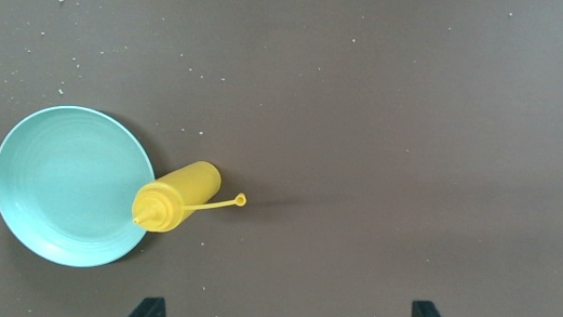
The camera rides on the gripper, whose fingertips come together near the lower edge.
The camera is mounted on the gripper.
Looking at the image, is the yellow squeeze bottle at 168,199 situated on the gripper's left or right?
left
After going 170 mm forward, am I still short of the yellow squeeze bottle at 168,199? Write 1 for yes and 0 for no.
1
